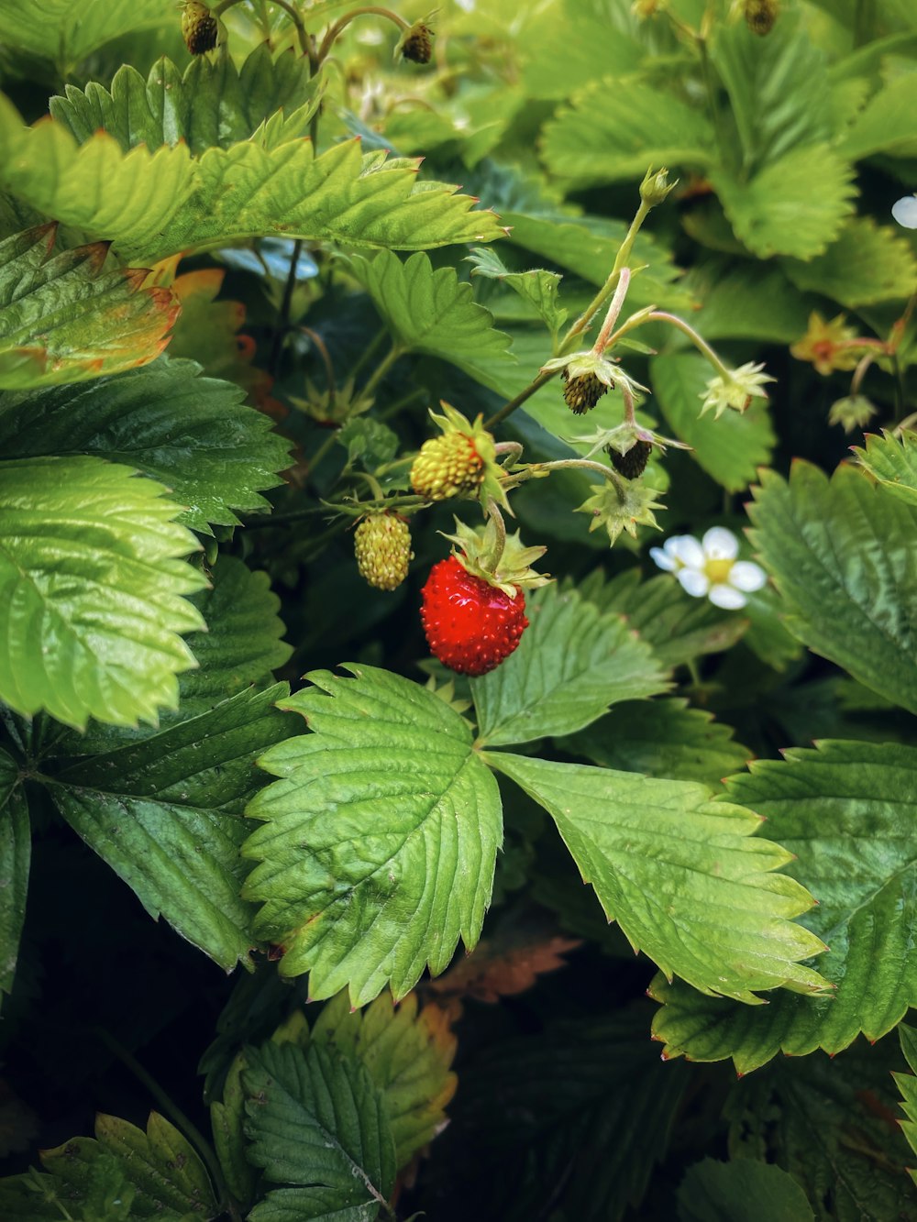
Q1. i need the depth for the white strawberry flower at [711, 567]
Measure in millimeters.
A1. 190 mm

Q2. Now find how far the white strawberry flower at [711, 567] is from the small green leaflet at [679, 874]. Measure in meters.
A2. 0.063 m

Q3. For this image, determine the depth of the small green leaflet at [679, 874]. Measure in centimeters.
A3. 13.9 cm

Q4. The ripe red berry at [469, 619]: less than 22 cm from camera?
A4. yes

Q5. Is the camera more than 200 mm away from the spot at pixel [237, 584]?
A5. no

